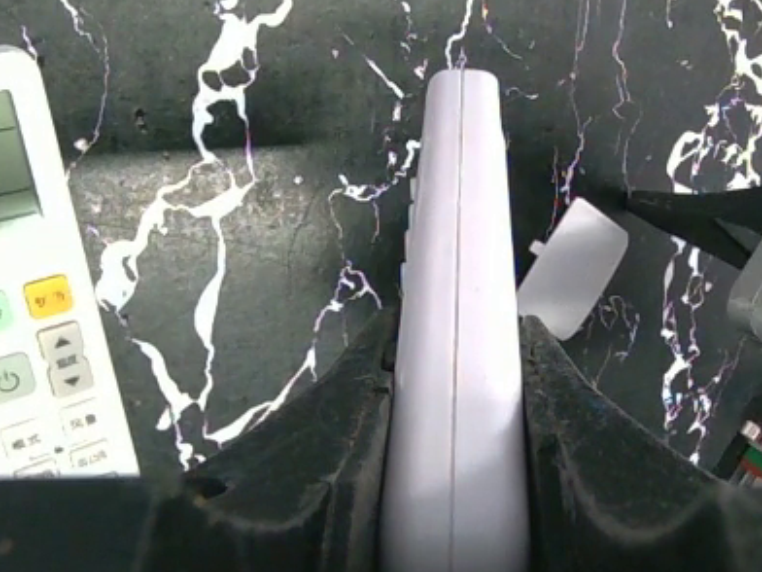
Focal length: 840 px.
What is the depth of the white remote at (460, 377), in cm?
10.8
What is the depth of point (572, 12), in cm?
29.1
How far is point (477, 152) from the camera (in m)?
0.15
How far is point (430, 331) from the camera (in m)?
0.11
